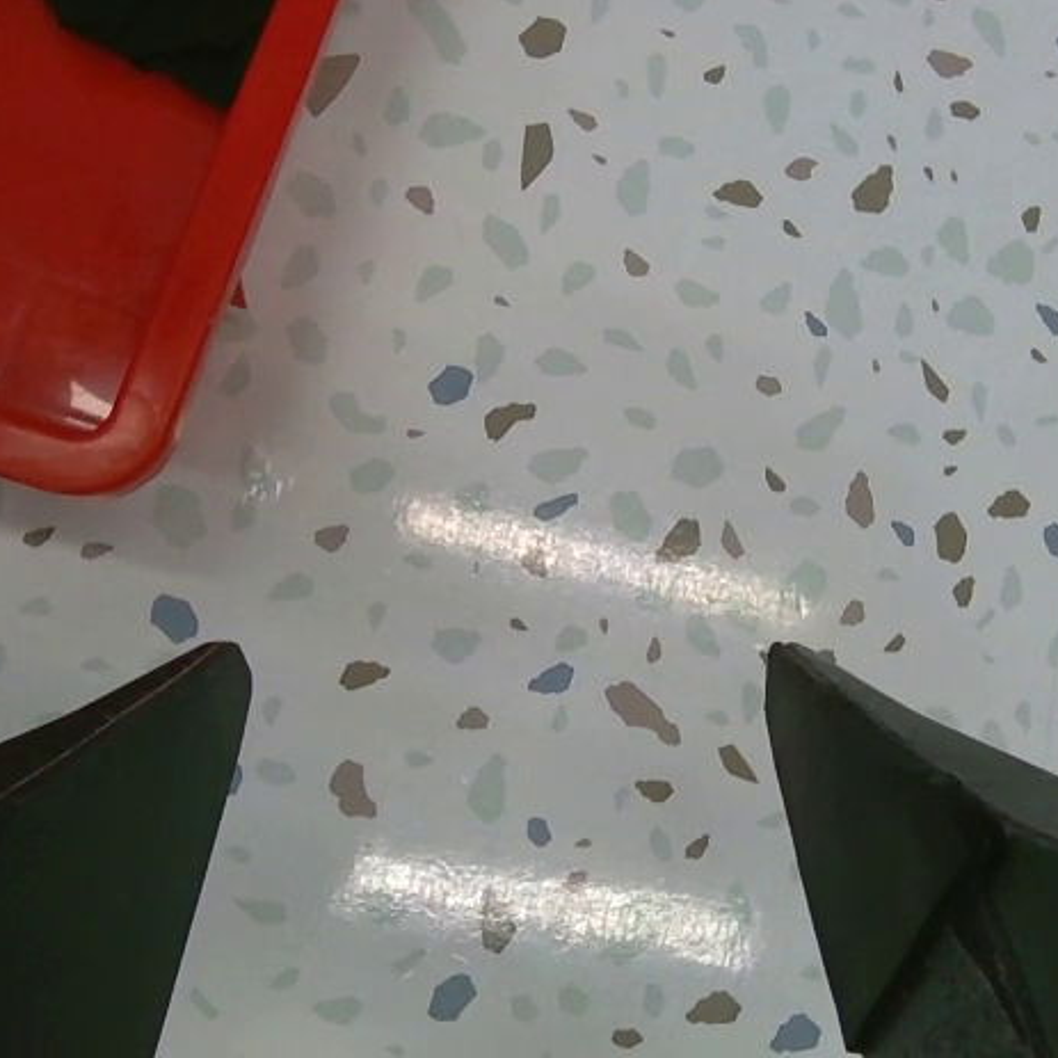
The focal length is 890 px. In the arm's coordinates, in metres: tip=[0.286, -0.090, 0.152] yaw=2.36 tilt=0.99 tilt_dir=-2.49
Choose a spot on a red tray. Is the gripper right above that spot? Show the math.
Red tray: pixel (30, 213)
Spot straight below the gripper: (424, 651)
Gap right in the image ≈ -0.125 m
Gap up in the image ≈ 0.131 m
Image right, in the arm's axes = (cos(yaw), sin(yaw)) = (cos(2.36), sin(2.36)) = (-0.710, 0.704)
Image up, in the arm's axes = (-sin(yaw), cos(yaw)) = (-0.704, -0.710)
Move = gap right × image right + gap up × image up = -0.125 × (-0.710, 0.704) + 0.131 × (-0.704, -0.710) = (-0.003, -0.181) m
New position = tip + move = (0.286, -0.090) + (-0.003, -0.181) = (0.283, -0.271) m
Distance to move = √((-0.003)² + (-0.181)²) = 0.181 m
Lined up (within 0.02 m)? 0.181 ≥ 0.02, so no
